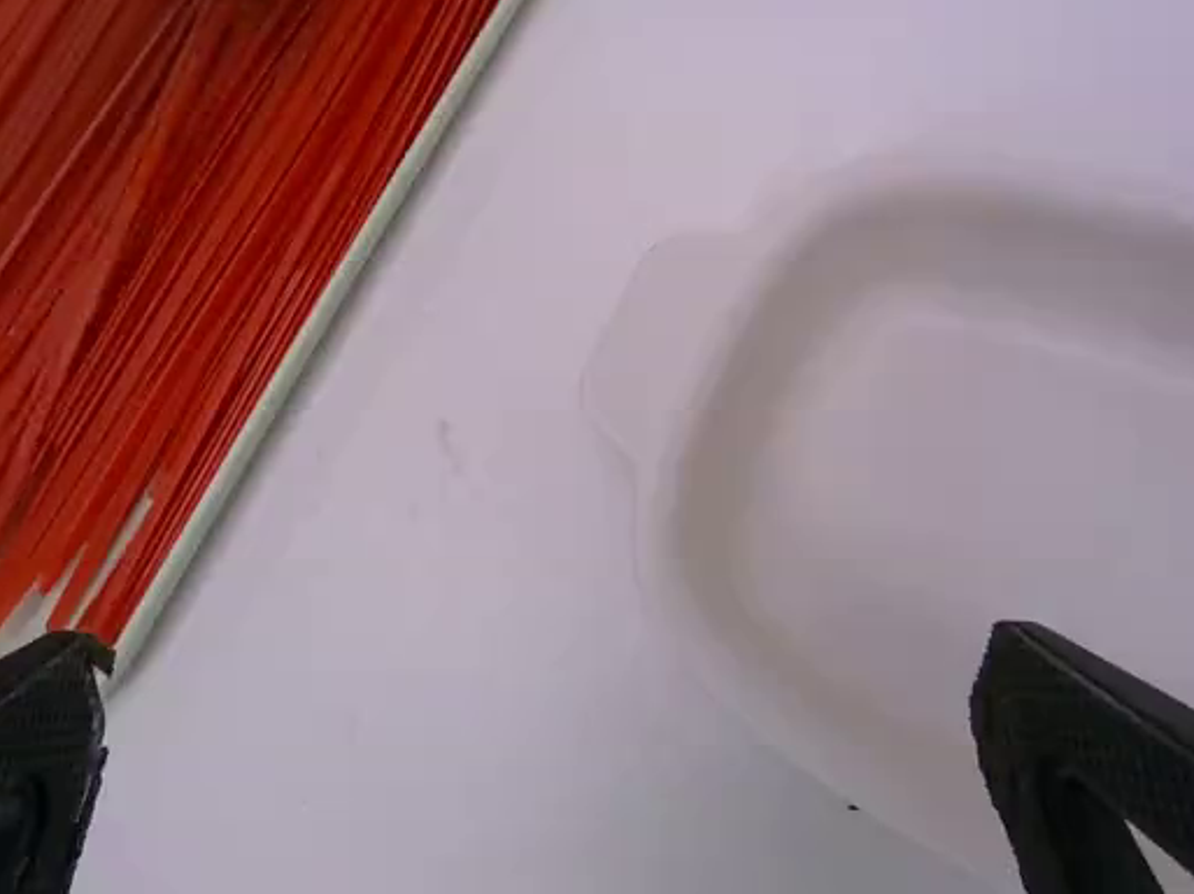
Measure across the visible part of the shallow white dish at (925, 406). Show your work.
Actual span ~ 14.9 cm
Edge pixels: (932, 161), (932, 848)
Span in pixels = 848 - 161 = 687 px
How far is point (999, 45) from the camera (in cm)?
27.1
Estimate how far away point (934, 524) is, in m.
0.22
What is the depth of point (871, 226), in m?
0.23
